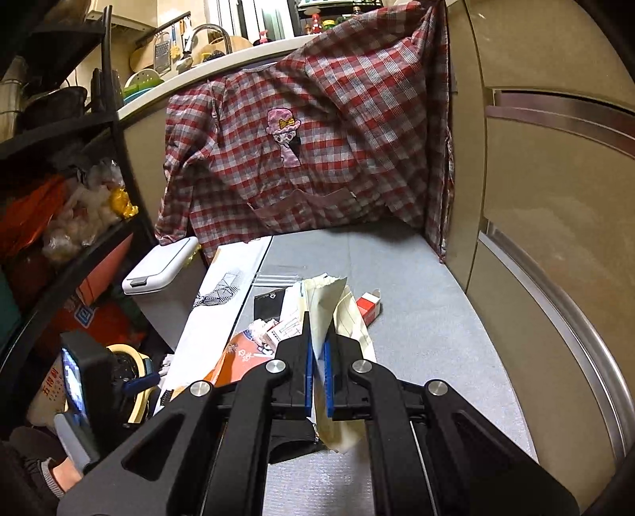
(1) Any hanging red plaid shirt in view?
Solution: yes
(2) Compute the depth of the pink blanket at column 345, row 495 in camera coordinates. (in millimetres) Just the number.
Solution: pink blanket not found
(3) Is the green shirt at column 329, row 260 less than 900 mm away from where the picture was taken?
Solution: not visible
